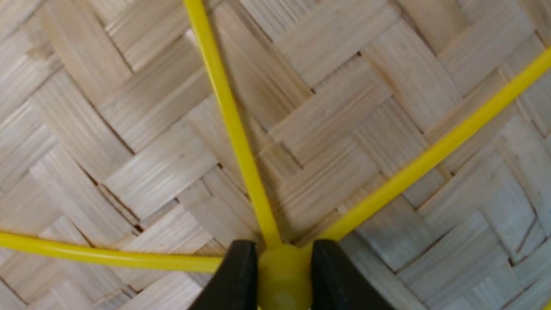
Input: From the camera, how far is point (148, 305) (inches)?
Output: It's about 5 in away.
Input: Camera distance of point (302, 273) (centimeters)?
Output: Close to 12 cm.
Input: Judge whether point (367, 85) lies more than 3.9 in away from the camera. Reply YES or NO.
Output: YES
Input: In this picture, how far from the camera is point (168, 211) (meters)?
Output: Close to 0.13 m.
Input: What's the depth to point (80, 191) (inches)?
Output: Roughly 5 in from the viewpoint.
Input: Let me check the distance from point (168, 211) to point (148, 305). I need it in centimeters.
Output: Roughly 3 cm in a straight line.
